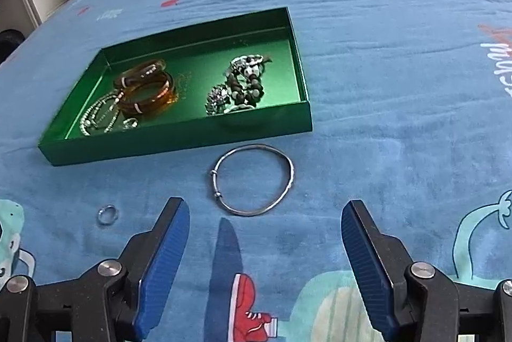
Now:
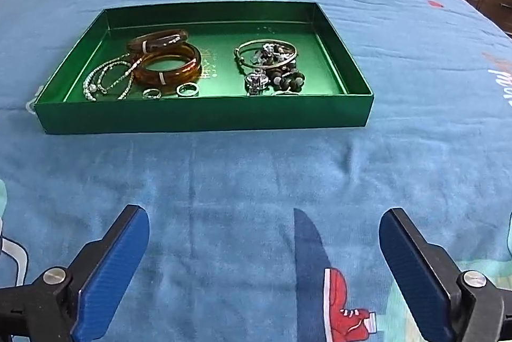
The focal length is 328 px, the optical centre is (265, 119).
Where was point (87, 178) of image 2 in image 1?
[78, 199]
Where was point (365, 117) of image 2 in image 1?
[309, 122]
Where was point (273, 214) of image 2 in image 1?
[203, 224]
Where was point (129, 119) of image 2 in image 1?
[112, 148]
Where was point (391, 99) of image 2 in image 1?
[351, 96]
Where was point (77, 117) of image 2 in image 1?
[72, 151]
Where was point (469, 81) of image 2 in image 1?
[452, 62]
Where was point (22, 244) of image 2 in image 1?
[32, 253]
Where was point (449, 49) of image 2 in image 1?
[437, 28]
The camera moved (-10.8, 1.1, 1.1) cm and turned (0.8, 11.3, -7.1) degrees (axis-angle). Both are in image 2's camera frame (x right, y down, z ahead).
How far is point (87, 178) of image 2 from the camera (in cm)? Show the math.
Same point in image 1: (78, 199)
Lens distortion: too large to triangulate
Estimated depth ≈ 22.7 cm
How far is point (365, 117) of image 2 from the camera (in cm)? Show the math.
Same point in image 1: (309, 122)
Lens distortion: small
Without the rotation = (309, 122) rotated by (-0.8, -11.3, 7.1) degrees = (243, 128)
Parallax in x = 243 − 365 = -122 px
Pixels from centre = 243 − 265 = -22 px
Depth = (focal length × move right − pixels from centre × move ahead) ÷ parallax = (328 × (-10.8) − (-22) × 1.1) ÷ (-122) = (-3542.4 − (-24.2)) ÷ (-122) = -3518.2 ÷ (-122) = 28.8 cm
